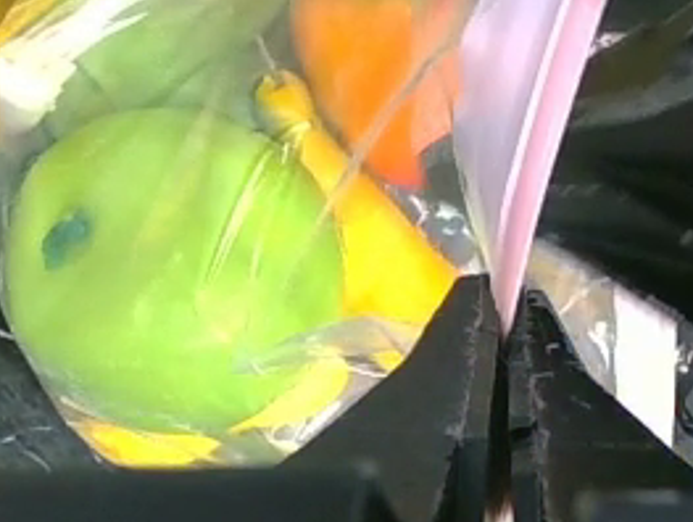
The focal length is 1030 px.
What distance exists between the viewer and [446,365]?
0.350 feet

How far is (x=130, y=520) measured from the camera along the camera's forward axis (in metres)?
0.036

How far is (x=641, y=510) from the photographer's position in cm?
3.3

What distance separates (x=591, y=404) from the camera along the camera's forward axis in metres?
0.094

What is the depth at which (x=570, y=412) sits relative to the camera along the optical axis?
0.092 m

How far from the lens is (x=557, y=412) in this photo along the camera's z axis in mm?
92

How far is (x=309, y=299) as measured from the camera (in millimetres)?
225
